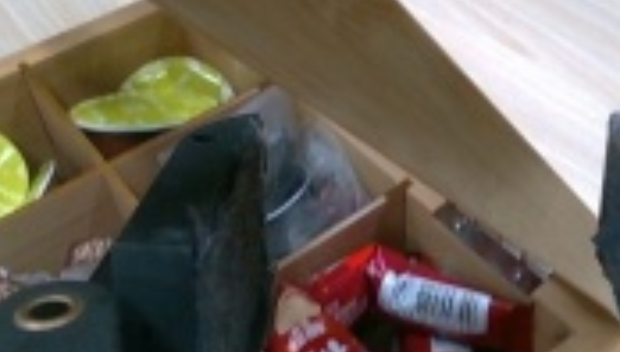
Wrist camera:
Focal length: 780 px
Query: Relative to the camera, is the point at (33, 8) farther off than the point at (468, 279)? Yes or no?
Result: yes
Query: i need the depth for the point at (450, 250)
A rough figure will do.
Result: 23 centimetres
Query: distance from camera to the point at (151, 300)? A rough figure will do.
Result: 7 centimetres
Query: Need depth of the point at (393, 222) from the camera. A rough figure will do.
Result: 24 centimetres
Query: I'd like to know the distance between the point at (468, 279) and the point at (226, 286). A rough figure will do.
Result: 16 centimetres
Query: What depth does the camera see the point at (137, 23) at? A rough figure will do.
Result: 31 centimetres
Query: Is the point at (226, 286) nearer than 4 centimetres to the camera or not? Yes or no?
Result: no
